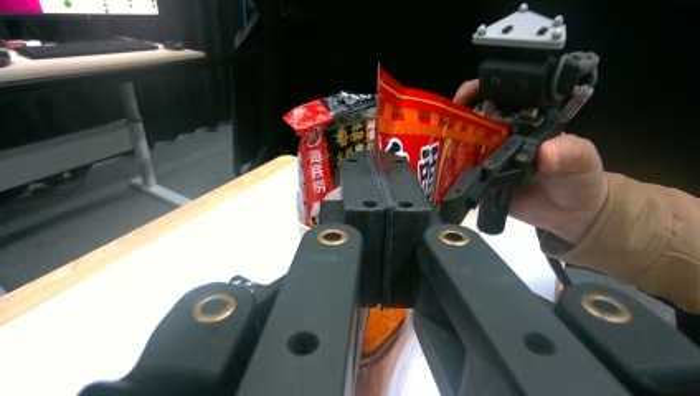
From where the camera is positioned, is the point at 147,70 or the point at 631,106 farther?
the point at 147,70

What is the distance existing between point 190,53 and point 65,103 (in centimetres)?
88.5

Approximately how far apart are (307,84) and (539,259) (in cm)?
121.5

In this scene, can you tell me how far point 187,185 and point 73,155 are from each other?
0.53 meters

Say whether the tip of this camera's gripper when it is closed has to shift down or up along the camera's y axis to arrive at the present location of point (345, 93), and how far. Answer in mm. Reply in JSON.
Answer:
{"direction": "up", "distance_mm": 127}

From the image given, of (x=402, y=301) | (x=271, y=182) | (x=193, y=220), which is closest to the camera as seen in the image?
(x=402, y=301)

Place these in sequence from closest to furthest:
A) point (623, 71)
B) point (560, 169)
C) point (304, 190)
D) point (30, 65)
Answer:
point (560, 169), point (304, 190), point (623, 71), point (30, 65)

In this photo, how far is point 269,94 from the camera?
1.55m

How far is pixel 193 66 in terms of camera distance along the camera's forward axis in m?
1.31

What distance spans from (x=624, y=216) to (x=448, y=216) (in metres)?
0.19

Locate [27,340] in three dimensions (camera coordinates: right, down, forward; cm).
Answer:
(-32.4, 14.3, 35.8)

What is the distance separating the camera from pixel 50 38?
1683 mm

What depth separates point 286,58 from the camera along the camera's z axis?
1.50 m

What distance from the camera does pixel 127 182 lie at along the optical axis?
1.97 m

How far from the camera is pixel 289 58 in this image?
58.78 inches

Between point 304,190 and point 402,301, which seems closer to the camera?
point 402,301

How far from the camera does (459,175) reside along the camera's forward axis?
211 mm

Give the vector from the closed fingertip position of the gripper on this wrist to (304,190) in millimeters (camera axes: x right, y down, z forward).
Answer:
(-62, -5, 347)

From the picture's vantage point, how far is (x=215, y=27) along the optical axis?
242.2 centimetres

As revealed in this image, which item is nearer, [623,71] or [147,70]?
[623,71]

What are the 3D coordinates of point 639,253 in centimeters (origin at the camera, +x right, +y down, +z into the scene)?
(24.2, 4.6, 29.6)

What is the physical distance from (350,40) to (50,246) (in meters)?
1.48

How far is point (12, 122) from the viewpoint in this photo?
1.61 m

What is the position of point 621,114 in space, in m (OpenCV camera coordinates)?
(0.677, -0.209, 0.884)

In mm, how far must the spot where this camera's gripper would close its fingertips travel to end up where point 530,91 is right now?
191

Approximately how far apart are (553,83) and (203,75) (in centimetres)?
262.2

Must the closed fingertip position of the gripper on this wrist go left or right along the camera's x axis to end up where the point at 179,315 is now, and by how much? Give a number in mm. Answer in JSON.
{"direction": "left", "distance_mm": 32}
